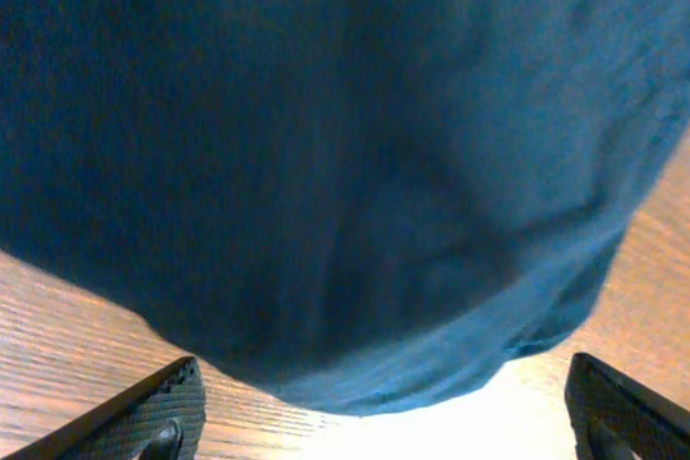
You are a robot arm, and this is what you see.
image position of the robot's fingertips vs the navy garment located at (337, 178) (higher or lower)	lower
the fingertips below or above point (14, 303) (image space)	below
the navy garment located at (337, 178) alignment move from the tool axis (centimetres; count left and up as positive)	[2.0, 1.6]
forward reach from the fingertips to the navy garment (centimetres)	9.4
